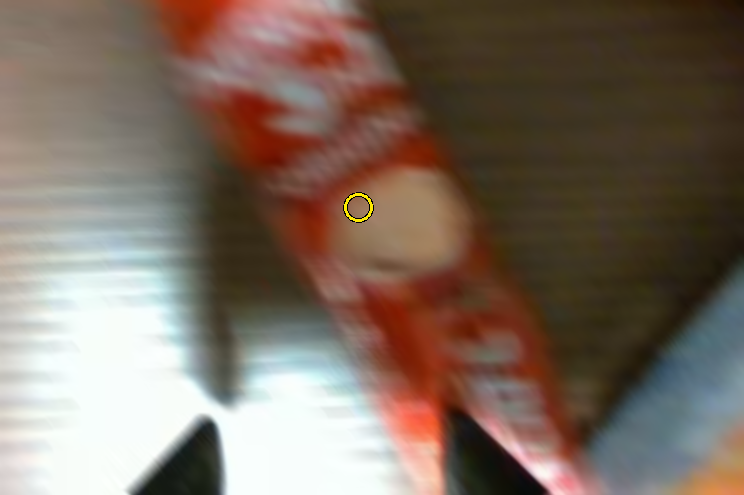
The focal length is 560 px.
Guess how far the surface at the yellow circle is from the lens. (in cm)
8.3 centimeters
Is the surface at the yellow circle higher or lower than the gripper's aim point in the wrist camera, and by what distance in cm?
Up 4.3 centimeters
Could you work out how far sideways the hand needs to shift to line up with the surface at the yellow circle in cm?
Right 0.6 centimeters
